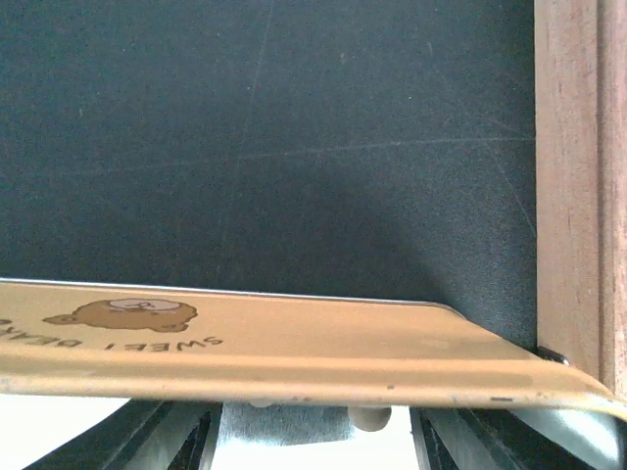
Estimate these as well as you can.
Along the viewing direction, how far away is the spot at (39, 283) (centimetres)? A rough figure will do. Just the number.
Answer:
10
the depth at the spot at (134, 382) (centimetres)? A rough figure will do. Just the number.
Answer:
5
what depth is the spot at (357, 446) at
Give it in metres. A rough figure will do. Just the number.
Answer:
0.11
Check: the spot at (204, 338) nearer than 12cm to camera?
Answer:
yes
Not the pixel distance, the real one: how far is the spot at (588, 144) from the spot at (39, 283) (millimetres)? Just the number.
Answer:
140
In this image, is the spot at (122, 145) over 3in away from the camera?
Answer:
yes
